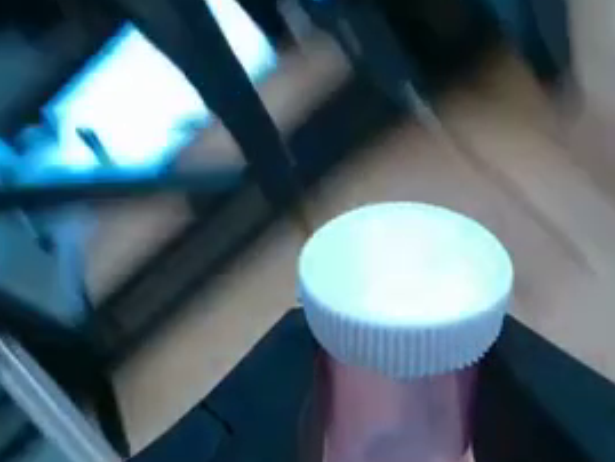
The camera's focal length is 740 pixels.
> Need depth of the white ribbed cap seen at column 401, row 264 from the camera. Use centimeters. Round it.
~9cm
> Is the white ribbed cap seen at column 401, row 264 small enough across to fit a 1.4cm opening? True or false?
false
